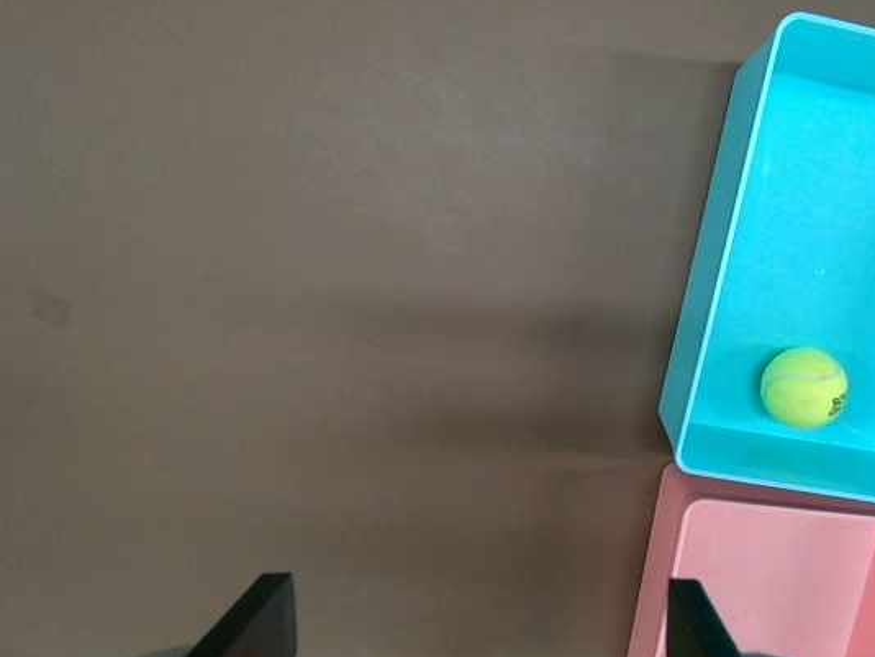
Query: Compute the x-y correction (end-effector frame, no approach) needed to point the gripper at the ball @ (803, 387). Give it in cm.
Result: Right 23.4 cm; up 0.1 cm.
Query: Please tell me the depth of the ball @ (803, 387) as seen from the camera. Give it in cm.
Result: Approx. 50.4 cm.
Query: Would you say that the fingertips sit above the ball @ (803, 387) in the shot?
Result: No.
